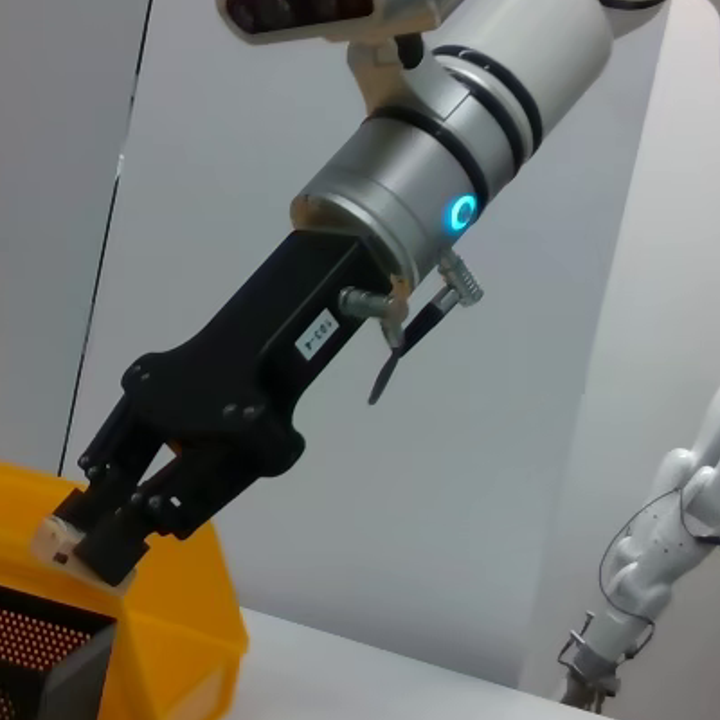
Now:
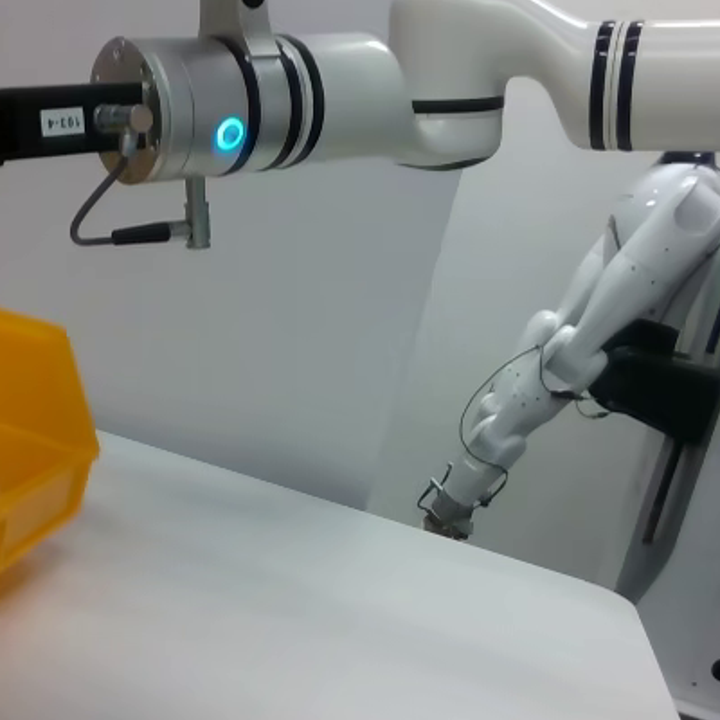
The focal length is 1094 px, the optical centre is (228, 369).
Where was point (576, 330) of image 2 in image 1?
[717, 471]
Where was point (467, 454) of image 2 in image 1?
[608, 605]
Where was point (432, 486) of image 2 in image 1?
[573, 639]
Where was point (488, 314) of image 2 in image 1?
[617, 453]
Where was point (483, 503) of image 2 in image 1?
[628, 656]
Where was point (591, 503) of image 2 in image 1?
out of view
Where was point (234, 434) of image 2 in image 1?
[374, 607]
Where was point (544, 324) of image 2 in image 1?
[680, 464]
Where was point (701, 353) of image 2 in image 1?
out of view
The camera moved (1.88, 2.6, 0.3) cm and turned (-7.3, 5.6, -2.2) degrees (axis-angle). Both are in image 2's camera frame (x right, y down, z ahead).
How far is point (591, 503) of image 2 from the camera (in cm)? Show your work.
Same point in image 1: out of view, so can't triangulate
Depth: about 258.3 cm
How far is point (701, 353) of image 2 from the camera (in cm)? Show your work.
Same point in image 1: out of view, so can't triangulate
Depth: about 198.6 cm
